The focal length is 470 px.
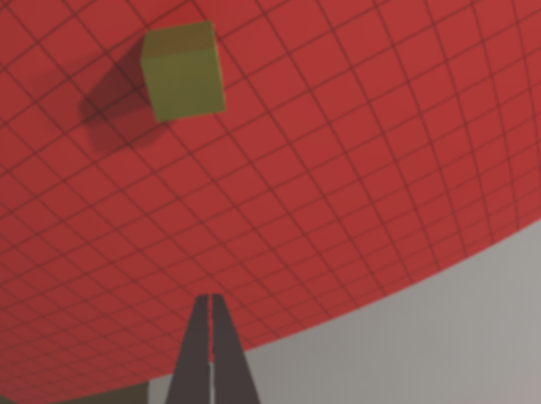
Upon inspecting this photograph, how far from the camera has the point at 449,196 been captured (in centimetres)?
30.6

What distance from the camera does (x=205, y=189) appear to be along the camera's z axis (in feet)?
0.887

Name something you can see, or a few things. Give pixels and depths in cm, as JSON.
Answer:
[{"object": "block", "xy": [183, 71], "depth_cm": 18.4}]

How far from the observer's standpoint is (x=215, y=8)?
0.197 meters

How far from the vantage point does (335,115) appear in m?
0.247

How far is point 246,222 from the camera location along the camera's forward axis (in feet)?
0.964

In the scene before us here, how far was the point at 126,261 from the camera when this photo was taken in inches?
12.05

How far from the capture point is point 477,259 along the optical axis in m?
0.617
